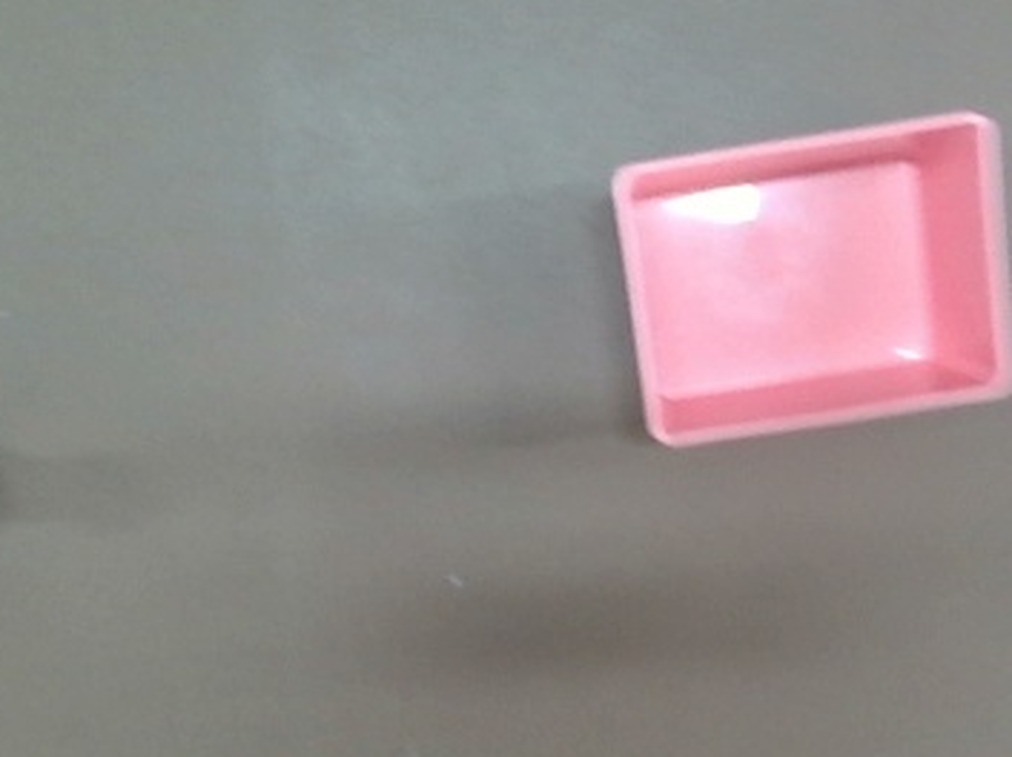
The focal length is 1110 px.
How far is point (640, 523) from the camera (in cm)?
52.1
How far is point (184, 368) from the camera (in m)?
0.506
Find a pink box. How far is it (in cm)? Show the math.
Pixel: (818, 276)
Edge pixels: (633, 307), (1004, 252)
Size in the image = √((1004 - 633)² + (307 - 252)²) = 375 px
True size ≈ 15.7 cm
Distance = focal length × true size / size in the image = 1110 × 15.7 / 375 = 46.5 cm
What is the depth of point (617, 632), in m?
0.531
